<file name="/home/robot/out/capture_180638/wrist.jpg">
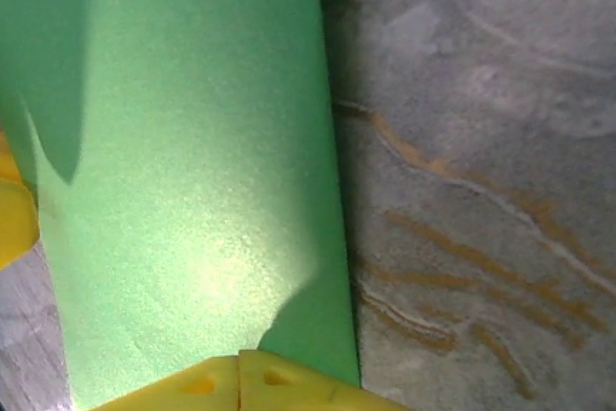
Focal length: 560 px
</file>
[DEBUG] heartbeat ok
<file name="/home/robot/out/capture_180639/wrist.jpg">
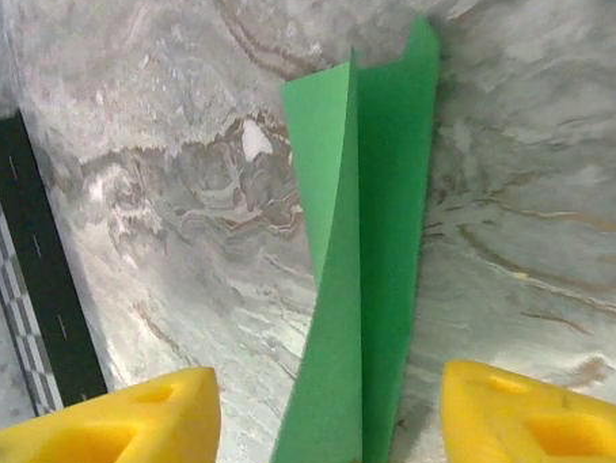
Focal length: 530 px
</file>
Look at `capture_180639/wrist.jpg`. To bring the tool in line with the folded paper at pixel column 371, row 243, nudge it right.
